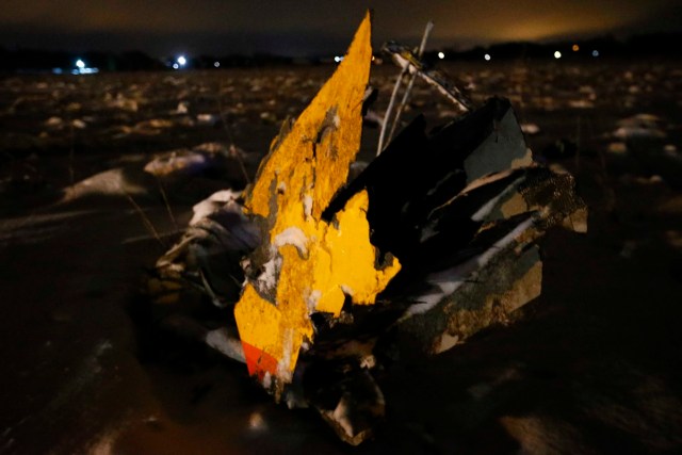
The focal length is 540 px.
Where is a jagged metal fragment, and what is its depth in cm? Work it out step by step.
Position in the image: (302, 231)
Edges: (276, 394), (366, 17)
Span in pixels = sqrt((366 - 276)^2 + (394 - 17)^2) = 388 px
Physical span: about 96.6 cm
Depth = focal length * physical span / span in pixels = 540 * 96.6 / 388 = 134.4 cm
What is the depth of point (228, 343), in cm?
158.5
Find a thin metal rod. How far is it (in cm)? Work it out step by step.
Position in the image: (410, 82)
Edges: (389, 142), (431, 20)
Span in pixels = sqrt((431 - 389)^2 + (142 - 20)^2) = 129 px
Physical span: about 39.9 cm
Depth = focal length * physical span / span in pixels = 540 * 39.9 / 129 = 167.0 cm
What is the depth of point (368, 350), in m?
1.458
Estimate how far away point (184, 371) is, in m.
1.557
